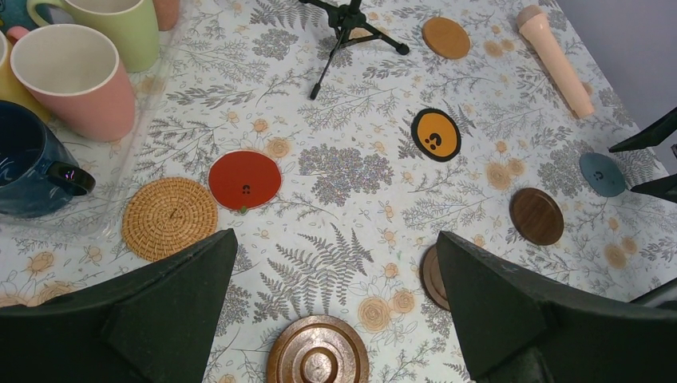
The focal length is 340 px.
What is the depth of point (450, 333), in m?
0.417
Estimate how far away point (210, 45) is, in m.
0.478
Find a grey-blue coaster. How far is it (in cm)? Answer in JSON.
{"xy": [603, 175], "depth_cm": 58.1}
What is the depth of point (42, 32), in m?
0.313
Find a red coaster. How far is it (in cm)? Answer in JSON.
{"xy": [245, 177], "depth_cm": 42.0}
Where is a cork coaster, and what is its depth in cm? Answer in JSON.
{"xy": [170, 217], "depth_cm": 38.0}
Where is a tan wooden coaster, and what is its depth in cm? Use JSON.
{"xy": [318, 353], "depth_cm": 36.8}
